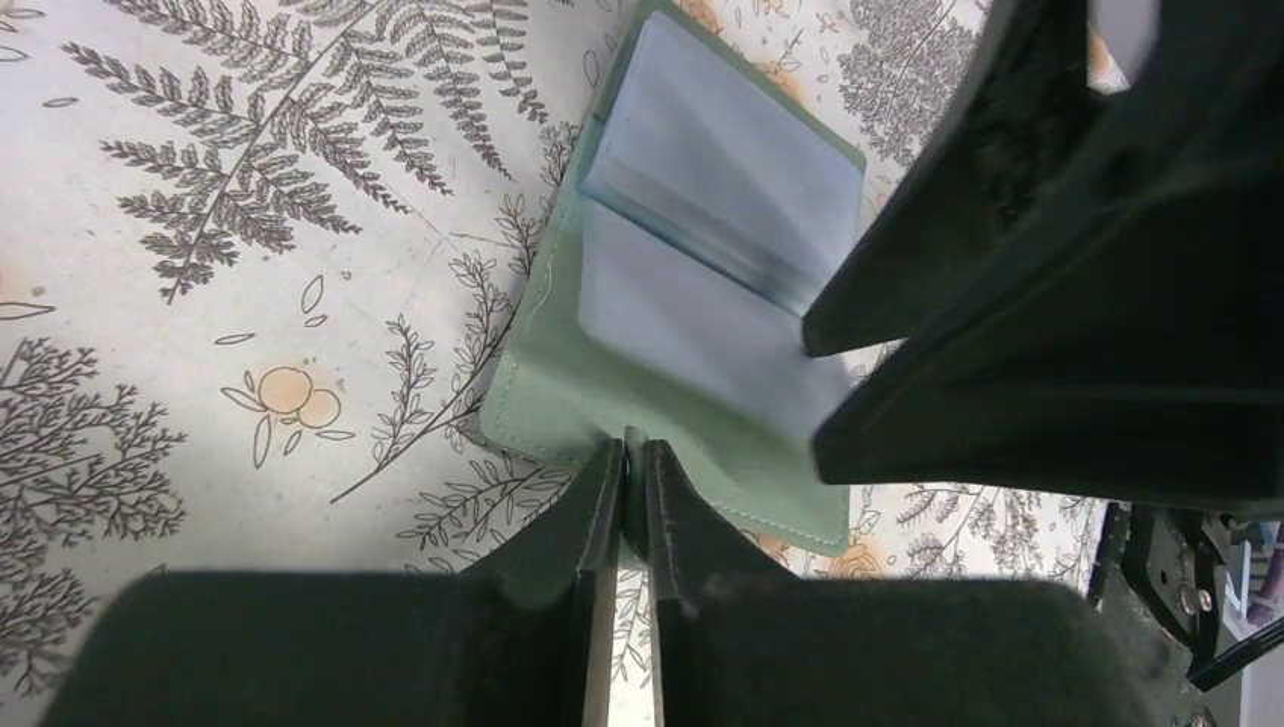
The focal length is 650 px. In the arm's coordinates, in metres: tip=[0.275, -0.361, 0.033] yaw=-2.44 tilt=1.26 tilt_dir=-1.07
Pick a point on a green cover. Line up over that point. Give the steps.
Green cover: at (568, 394)
Spot straight below the gripper: (635, 452)
Error right in the picture: about -0.011 m
Error up in the picture: about 0.016 m
Picture right, in the arm's axes = (cos(yaw), sin(yaw)) = (cos(-2.44), sin(-2.44)) = (-0.764, -0.645)
Picture up, in the arm's axes = (-sin(yaw), cos(yaw)) = (0.645, -0.764)
Move = error right * picture right + error up * picture up = -0.011 * (-0.764, -0.645) + 0.016 * (0.645, -0.764) = (0.019, -0.005) m
Goal = tip + move = (0.275, -0.361) + (0.019, -0.005) = (0.294, -0.366) m
Length of the move = sqrt(0.019^2 + (-0.005)^2) = 0.01965 m
Lined up already (within 0.02 m)? 0.01965 < 0.02, so yes
